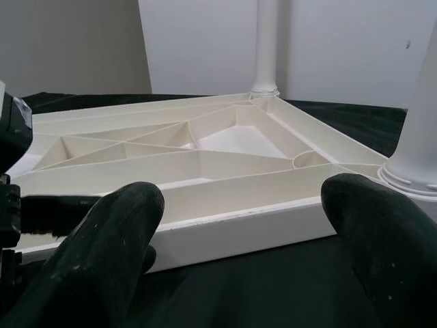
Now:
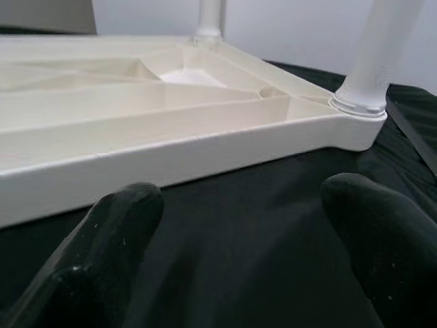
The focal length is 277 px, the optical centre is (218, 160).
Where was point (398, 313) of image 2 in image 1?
on the gripper
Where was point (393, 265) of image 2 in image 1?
on the gripper
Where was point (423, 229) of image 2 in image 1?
on the gripper
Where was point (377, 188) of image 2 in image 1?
on the gripper
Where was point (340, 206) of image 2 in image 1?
on the gripper
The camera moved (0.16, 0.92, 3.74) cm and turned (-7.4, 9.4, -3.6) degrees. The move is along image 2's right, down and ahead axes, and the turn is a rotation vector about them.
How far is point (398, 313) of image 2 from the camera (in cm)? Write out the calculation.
Match in image 1: it moves with the camera, so can't triangulate
Estimated depth: about 6.3 cm
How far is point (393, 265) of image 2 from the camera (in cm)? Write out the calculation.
Match in image 1: it moves with the camera, so can't triangulate
Estimated depth: about 6.4 cm
